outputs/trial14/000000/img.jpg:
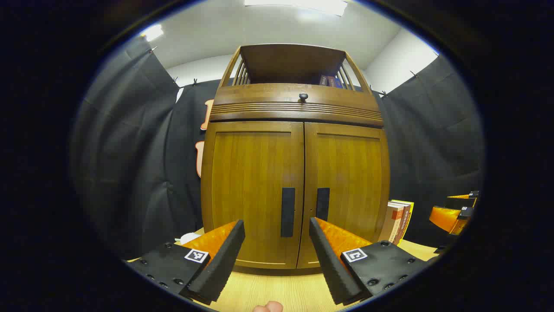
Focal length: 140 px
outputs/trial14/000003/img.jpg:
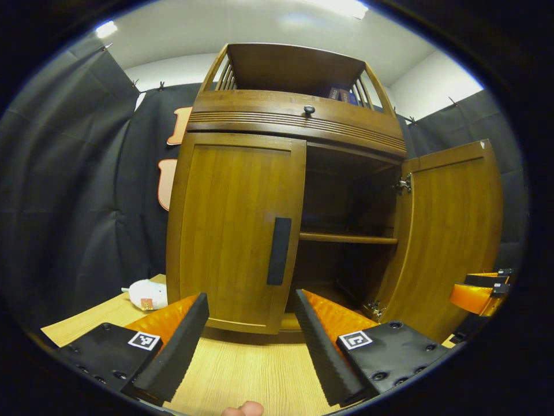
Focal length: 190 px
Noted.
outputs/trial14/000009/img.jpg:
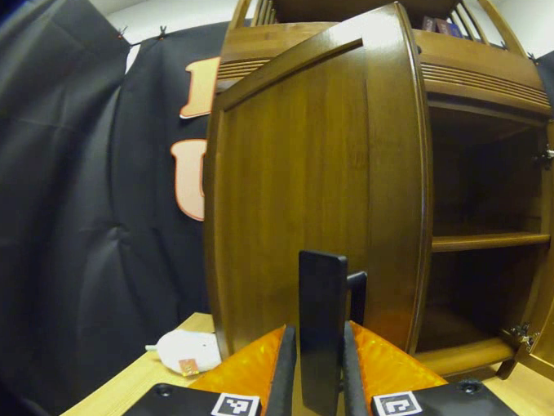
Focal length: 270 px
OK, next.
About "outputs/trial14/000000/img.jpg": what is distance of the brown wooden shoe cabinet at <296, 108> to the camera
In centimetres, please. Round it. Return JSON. {"estimate_cm": 35}
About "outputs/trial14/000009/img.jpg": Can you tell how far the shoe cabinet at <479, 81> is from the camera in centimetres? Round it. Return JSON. {"estimate_cm": 26}
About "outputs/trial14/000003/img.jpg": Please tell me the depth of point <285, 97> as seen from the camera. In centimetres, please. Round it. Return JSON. {"estimate_cm": 37}
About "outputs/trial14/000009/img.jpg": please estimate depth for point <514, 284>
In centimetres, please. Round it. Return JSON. {"estimate_cm": 34}
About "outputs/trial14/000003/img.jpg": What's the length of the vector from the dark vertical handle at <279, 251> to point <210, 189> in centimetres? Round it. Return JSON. {"estimate_cm": 19}
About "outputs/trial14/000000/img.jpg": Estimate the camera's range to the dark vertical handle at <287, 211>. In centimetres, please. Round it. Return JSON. {"estimate_cm": 30}
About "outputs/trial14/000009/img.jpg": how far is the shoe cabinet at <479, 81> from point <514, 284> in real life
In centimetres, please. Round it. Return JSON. {"estimate_cm": 44}
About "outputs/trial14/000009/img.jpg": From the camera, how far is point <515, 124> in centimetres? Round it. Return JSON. {"estimate_cm": 28}
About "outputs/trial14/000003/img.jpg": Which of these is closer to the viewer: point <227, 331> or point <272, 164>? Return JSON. {"estimate": "point <272, 164>"}
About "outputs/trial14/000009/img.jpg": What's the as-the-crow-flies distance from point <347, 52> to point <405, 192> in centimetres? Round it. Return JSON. {"estimate_cm": 13}
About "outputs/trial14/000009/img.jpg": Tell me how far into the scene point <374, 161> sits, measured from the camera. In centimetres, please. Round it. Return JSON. {"estimate_cm": 14}
